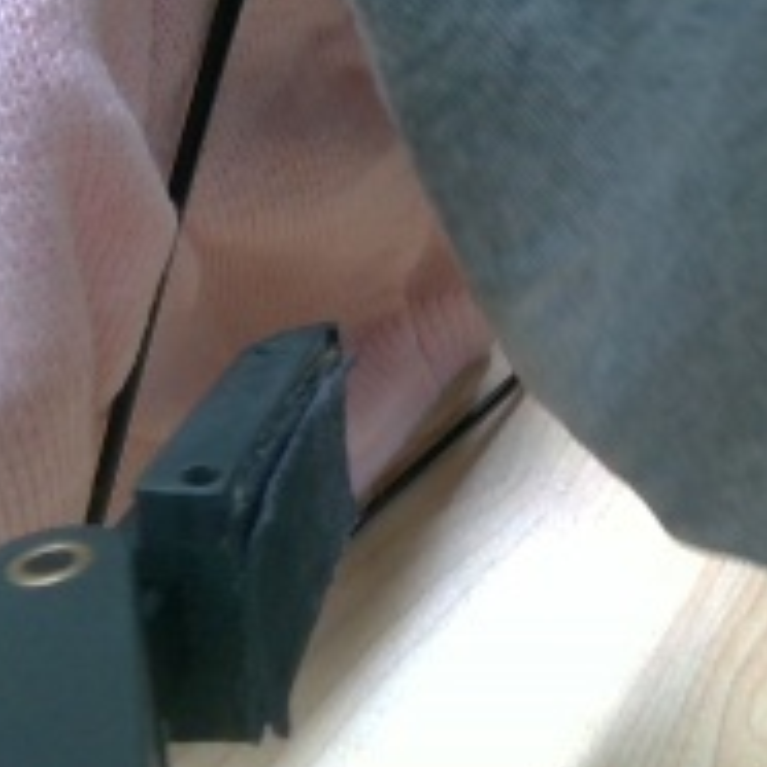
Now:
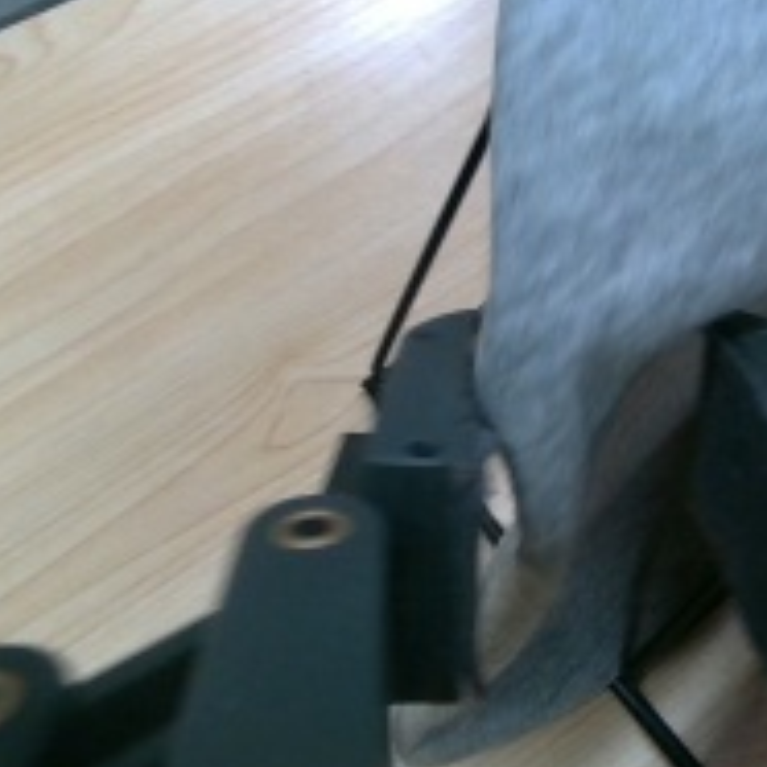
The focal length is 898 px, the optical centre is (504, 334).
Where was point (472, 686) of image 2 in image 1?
on the gripper
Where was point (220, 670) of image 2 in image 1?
on the gripper
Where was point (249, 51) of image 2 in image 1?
out of view
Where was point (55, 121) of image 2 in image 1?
out of view
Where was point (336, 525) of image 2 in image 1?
on the gripper
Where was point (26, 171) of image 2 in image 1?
out of view
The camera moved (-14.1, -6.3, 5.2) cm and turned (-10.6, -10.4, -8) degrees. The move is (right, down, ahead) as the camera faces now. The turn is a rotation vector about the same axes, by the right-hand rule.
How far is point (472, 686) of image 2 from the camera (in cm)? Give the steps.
Same point in image 1: it moves with the camera, so can't triangulate
Estimated depth ≈ 8.2 cm
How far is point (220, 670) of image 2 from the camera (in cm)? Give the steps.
Same point in image 1: it moves with the camera, so can't triangulate
Estimated depth ≈ 5.6 cm
